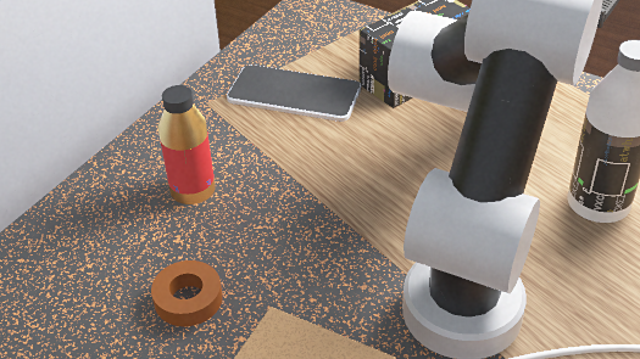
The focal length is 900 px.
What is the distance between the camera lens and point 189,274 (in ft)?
2.813

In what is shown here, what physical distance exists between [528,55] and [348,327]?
29.5 centimetres

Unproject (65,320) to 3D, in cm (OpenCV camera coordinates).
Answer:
(-24.1, 13.4, 84.2)

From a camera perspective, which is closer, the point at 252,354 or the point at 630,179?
the point at 252,354

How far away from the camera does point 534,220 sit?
2.488 ft

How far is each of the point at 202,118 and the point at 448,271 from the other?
307mm

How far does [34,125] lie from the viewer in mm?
1169

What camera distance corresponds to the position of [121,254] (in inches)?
35.52

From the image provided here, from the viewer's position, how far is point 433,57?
83.8 centimetres

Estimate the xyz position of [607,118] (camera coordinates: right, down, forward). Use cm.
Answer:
(26.4, -5.6, 83.5)

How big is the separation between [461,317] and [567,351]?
0.098 metres

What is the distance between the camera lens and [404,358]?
803mm

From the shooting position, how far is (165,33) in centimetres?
133.6

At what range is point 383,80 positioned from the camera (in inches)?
41.36

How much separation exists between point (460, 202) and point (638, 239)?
0.266m

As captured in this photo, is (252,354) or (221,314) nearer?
(252,354)
